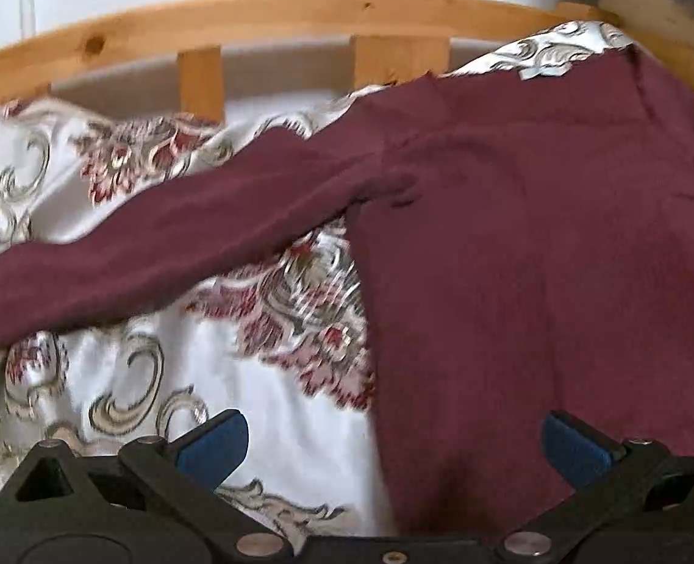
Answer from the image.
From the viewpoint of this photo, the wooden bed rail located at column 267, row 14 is 40.8 cm away.
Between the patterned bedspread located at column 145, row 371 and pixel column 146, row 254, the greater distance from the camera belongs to pixel column 146, row 254.
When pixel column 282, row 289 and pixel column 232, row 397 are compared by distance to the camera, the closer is pixel column 232, row 397.
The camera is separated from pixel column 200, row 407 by 22.6 cm.
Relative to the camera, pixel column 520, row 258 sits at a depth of 29.2 cm.
